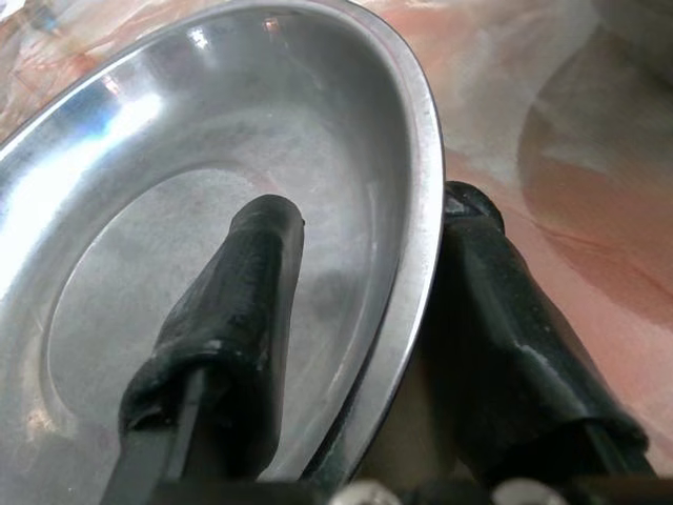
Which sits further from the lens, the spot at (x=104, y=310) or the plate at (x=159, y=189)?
the plate at (x=159, y=189)
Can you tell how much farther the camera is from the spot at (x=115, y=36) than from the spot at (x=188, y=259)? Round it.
14cm
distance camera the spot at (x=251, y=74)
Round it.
16cm
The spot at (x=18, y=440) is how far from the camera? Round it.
13cm
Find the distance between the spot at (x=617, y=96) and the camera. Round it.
11cm
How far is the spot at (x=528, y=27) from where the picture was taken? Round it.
14cm
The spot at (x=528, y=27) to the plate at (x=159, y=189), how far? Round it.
15cm
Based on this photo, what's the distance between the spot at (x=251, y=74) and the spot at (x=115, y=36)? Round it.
19cm
